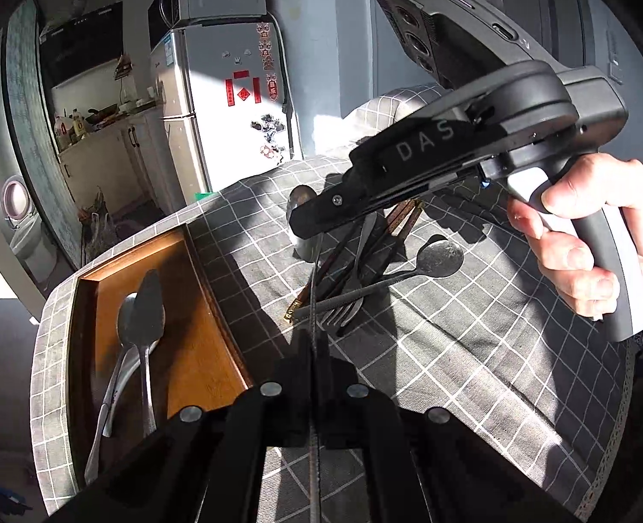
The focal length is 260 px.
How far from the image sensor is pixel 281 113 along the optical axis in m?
0.884

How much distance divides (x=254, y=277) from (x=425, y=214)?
24.0 centimetres

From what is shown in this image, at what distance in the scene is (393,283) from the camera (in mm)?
250

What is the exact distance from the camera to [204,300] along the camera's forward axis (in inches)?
9.07

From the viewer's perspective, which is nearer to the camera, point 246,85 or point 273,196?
point 273,196

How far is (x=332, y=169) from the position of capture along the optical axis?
17.97 inches

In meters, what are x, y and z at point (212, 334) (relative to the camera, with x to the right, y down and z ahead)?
(-0.091, 0.061, 0.202)

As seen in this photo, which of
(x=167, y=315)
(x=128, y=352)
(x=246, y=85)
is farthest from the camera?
(x=246, y=85)

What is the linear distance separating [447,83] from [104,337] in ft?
1.180

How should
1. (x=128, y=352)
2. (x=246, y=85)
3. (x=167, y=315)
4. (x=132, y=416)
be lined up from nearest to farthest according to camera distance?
1. (x=132, y=416)
2. (x=128, y=352)
3. (x=167, y=315)
4. (x=246, y=85)

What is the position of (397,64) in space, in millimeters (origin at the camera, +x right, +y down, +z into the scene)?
(311, -791, 810)

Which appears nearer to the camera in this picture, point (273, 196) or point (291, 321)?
point (291, 321)

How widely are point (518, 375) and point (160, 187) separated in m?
1.554

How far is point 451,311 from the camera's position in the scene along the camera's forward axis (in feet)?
0.725

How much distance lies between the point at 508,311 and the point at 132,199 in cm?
226.2

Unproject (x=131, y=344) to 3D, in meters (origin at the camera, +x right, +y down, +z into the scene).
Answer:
(-0.158, 0.067, 0.169)

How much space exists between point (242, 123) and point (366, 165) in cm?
89.1

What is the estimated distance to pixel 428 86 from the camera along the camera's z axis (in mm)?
427

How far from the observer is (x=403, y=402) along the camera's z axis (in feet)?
0.535

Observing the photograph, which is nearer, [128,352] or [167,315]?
[128,352]

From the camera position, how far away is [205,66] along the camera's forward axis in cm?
59.4

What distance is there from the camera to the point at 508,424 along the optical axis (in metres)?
0.133

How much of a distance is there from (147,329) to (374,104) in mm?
560
